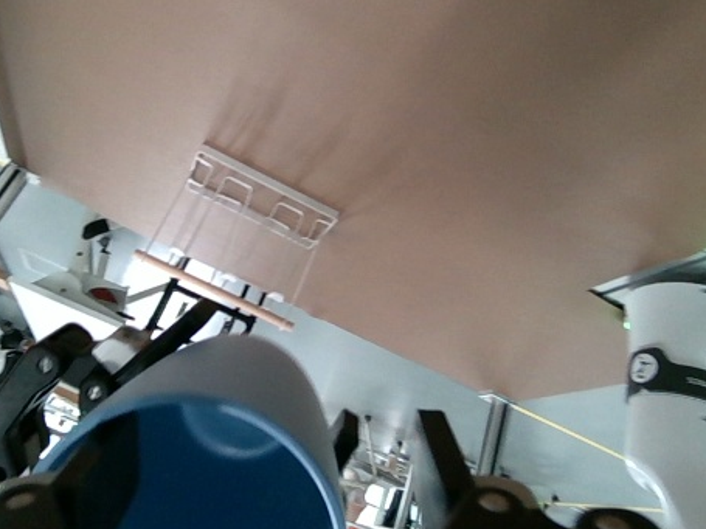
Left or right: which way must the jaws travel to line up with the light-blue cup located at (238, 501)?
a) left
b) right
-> a
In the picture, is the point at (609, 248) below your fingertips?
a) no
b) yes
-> a
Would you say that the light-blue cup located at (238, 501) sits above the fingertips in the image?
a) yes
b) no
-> b
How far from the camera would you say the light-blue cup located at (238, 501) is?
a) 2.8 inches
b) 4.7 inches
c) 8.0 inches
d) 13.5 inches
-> c
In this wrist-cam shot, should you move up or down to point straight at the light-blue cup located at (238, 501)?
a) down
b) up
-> a
